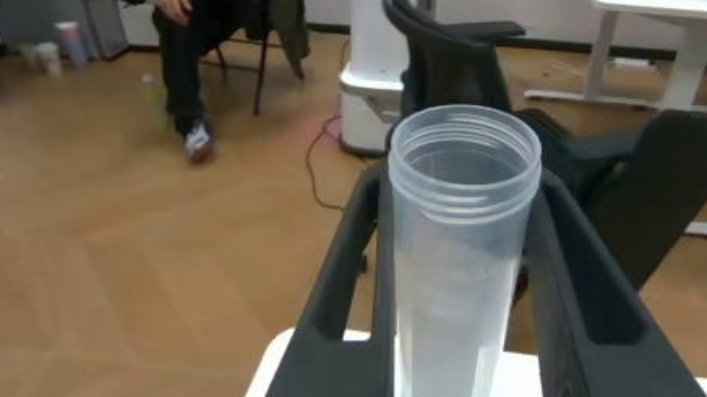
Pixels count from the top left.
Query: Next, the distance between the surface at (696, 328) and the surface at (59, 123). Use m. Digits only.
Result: 2.4
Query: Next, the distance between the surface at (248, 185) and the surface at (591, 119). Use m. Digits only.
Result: 1.5
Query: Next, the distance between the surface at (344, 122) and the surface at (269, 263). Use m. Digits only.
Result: 0.7
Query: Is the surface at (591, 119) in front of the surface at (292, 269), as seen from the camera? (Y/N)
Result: N
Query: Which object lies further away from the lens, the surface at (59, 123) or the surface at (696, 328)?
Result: surface at (59, 123)
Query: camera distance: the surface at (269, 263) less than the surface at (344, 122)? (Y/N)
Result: Y
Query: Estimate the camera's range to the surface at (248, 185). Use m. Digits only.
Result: 1.8
